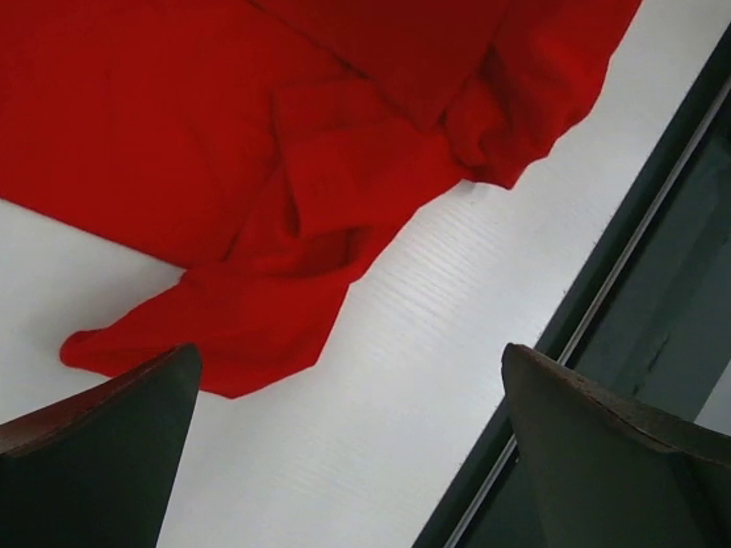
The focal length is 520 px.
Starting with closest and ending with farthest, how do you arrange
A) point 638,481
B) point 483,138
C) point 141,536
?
1. point 638,481
2. point 141,536
3. point 483,138

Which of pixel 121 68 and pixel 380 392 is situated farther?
pixel 380 392

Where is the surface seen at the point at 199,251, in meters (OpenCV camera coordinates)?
(-0.097, -0.013, 0.299)

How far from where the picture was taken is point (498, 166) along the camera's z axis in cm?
32.8

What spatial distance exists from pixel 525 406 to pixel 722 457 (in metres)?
0.062

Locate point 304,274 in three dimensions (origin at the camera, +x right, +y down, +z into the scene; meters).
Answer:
(-0.037, 0.000, 0.310)

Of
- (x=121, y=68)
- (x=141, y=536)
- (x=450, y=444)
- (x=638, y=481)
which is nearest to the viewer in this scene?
(x=638, y=481)

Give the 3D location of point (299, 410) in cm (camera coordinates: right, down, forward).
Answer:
(-4.4, 9.1, 34.1)

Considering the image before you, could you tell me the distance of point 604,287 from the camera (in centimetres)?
41.0

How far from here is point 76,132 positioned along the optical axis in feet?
0.936

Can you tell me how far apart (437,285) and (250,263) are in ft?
0.442

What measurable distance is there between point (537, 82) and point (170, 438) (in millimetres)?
262

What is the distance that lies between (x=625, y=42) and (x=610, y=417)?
0.396m

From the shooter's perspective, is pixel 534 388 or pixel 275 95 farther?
pixel 275 95

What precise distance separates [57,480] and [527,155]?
11.67 inches

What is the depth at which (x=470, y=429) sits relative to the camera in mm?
378

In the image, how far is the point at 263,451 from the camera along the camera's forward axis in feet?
1.100

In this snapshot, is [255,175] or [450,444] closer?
[255,175]

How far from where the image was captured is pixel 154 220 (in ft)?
0.957

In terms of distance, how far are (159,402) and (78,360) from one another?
7.47 inches

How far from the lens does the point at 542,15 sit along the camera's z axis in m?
0.280

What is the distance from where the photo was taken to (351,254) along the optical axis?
31.3cm

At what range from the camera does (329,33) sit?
1.056ft
